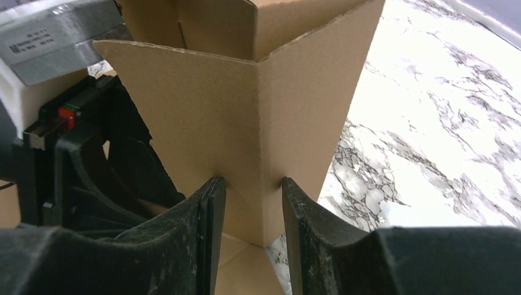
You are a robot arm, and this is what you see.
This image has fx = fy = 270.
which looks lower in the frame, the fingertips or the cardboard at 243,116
The fingertips.
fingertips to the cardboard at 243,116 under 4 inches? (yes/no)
Yes.
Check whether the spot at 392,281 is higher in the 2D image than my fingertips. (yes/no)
No.
